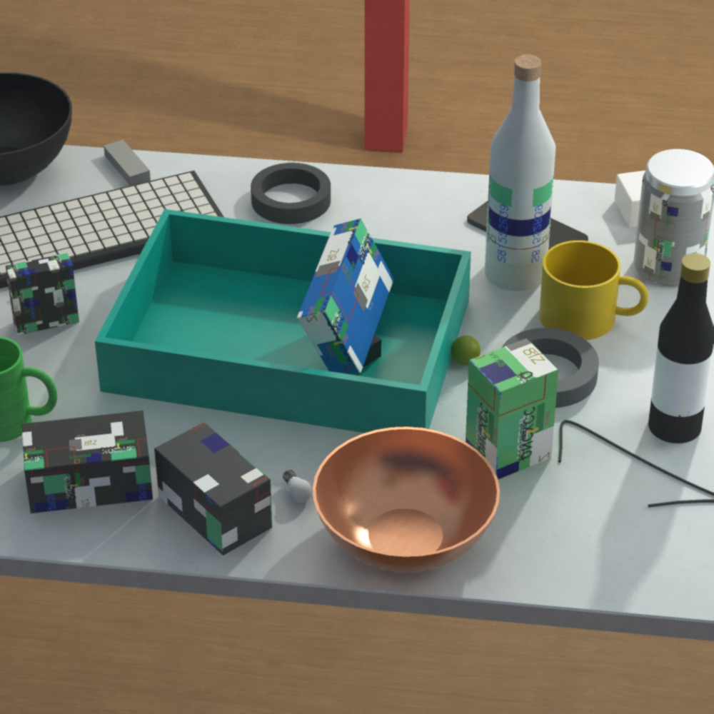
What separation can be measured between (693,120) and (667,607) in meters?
2.039

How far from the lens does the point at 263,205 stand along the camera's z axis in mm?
2579

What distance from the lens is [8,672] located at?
287.8cm

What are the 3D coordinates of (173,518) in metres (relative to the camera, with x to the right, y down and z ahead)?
(-0.196, 0.172, 2.176)

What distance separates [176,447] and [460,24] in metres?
2.257

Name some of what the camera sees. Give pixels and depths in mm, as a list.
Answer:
- keyboard (99,223): 2556 mm
- bulb (297,487): 2178 mm

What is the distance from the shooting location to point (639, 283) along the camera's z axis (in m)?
2.378

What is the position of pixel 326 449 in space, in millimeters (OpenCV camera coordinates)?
(-34, 102, 2258)

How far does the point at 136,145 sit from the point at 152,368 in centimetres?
166.6

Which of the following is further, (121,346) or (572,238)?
(572,238)

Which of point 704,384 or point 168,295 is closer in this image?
point 704,384

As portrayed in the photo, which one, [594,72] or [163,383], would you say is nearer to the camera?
[163,383]

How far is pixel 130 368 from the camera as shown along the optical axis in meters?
2.300

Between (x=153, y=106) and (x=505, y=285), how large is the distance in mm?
1681

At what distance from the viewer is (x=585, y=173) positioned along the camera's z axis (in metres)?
3.816

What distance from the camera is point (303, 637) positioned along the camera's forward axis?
292.6 cm

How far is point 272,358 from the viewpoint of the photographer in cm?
237.5

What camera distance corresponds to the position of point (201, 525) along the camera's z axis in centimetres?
214.3
